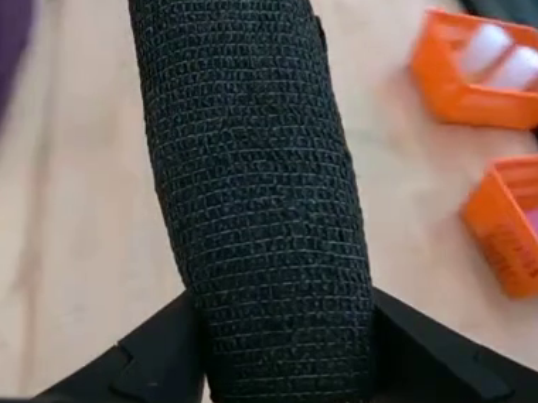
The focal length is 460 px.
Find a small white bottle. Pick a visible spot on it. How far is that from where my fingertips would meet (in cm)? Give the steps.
Where the fingertips would meet: pixel (279, 308), depth ≈ 10.9 cm
Small white bottle: pixel (523, 68), depth ≈ 45.6 cm
Ahead = object depth − fingertip depth = 45.6 − 10.9 = 34.7 cm
Right of the fingertips ≈ 28.0 cm
Down from the fingertips ≈ -18.1 cm
Total distance = √(ahead² + right² + down²) = √(34.7² + 28.0² + (-18.1)²) = 48.1 cm
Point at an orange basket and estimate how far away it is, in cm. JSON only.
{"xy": [535, 180], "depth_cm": 40.6}
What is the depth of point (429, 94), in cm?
46.4
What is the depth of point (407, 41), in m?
0.52
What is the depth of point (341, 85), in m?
0.45
